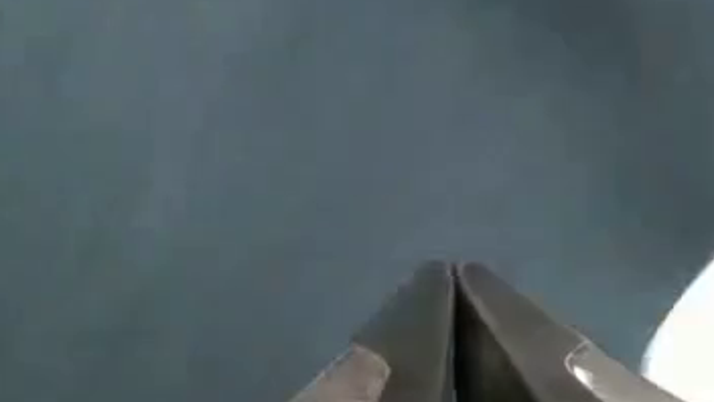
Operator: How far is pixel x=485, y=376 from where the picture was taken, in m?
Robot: 0.081
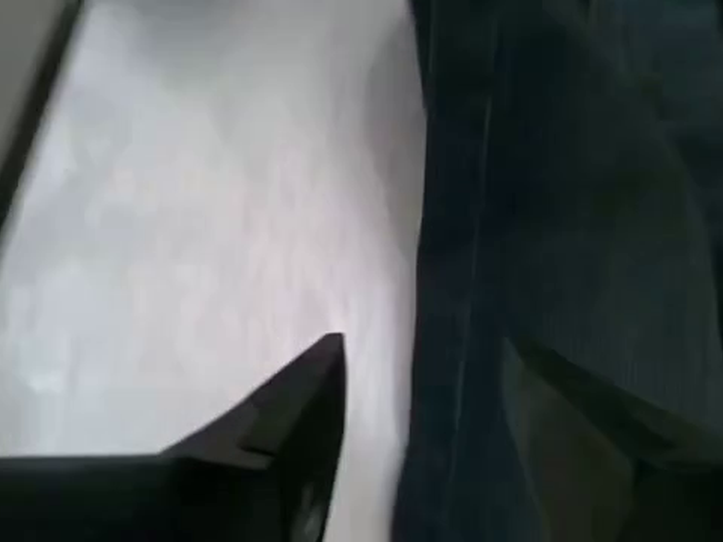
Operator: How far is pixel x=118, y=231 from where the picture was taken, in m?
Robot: 0.286
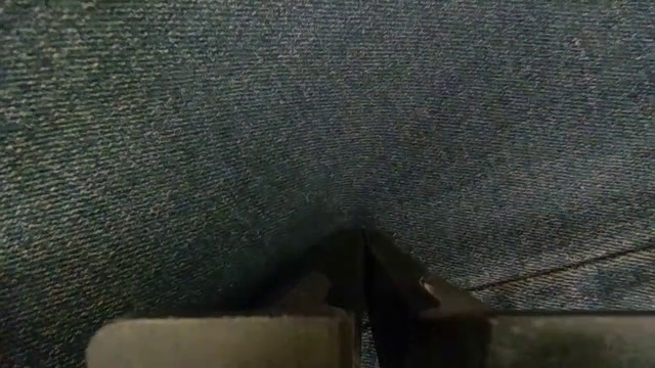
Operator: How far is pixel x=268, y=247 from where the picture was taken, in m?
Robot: 0.097
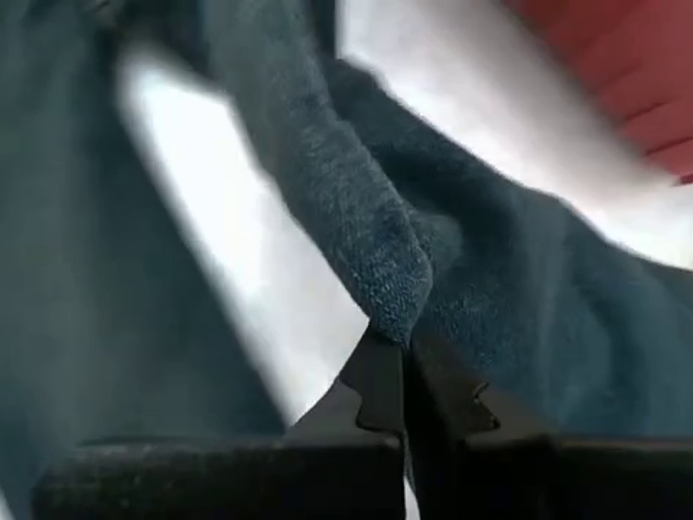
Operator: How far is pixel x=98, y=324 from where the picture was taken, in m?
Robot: 0.317
